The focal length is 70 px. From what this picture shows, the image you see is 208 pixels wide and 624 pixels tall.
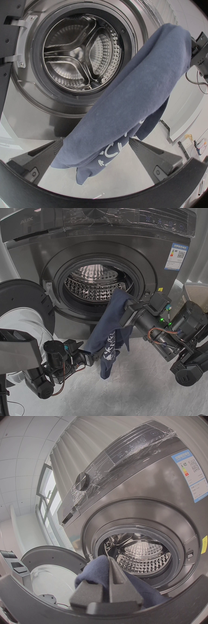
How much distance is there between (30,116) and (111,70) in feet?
1.752

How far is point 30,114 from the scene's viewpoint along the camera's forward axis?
0.574 feet

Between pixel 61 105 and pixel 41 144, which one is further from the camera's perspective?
pixel 41 144

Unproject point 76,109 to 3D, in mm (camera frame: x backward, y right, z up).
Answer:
(-275, -114, -22)

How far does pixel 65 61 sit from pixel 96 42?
0.242 metres

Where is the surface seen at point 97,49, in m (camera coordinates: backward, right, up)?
(-0.415, -0.030, 0.381)

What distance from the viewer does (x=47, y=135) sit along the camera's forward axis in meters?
0.290

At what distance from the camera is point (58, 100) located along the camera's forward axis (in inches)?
8.35

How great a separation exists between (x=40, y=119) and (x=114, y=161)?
1.807ft

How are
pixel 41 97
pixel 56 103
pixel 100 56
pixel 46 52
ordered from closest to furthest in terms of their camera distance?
pixel 41 97 < pixel 56 103 < pixel 46 52 < pixel 100 56

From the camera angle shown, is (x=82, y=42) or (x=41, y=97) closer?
(x=41, y=97)

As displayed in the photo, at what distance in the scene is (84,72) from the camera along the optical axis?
1.555 feet

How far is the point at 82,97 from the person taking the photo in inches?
11.11

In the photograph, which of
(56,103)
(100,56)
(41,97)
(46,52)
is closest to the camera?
(41,97)

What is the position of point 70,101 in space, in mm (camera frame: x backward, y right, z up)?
(-238, -123, 10)

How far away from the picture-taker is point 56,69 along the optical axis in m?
0.369

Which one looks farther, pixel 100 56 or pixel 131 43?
pixel 100 56

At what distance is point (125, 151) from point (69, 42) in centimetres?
92.2

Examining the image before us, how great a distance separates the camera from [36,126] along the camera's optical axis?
0.220 metres

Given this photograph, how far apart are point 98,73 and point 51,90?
1.364ft

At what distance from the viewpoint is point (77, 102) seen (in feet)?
0.843

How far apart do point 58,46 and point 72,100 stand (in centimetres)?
35.7

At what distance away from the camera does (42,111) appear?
0.198 m
